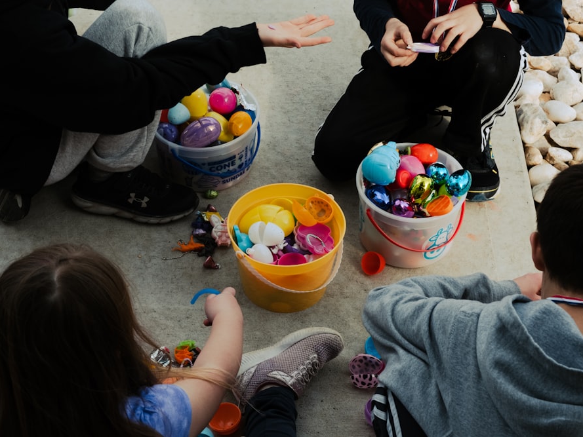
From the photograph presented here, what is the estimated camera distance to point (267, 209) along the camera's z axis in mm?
1720

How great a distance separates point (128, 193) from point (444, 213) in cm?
95

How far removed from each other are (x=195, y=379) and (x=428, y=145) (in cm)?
101

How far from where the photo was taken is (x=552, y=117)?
93.0 inches

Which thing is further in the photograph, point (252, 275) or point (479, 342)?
point (252, 275)

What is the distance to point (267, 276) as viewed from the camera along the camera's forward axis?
1.61 metres

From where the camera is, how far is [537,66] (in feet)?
8.36

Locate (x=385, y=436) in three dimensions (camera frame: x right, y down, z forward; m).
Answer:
(0.19, 0.44, 1.24)

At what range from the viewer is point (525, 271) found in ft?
6.06

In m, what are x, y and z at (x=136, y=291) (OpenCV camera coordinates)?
(-0.44, 0.21, 1.73)

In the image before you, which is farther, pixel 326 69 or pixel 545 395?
pixel 326 69

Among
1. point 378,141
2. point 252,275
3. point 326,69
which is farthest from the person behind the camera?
point 326,69

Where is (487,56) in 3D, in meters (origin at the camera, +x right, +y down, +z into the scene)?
(0.57, -0.47, 1.80)

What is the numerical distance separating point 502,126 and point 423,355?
1.33 meters

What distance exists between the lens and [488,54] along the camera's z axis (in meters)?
1.80

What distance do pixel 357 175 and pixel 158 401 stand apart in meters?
0.93

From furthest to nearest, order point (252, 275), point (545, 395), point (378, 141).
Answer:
point (378, 141)
point (252, 275)
point (545, 395)

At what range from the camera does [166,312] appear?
1.72 meters

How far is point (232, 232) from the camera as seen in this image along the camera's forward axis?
170 cm

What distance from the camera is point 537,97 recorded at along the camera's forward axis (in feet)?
7.96

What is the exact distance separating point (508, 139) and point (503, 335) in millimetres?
1404

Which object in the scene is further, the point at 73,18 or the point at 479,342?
the point at 73,18

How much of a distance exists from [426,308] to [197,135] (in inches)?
37.3
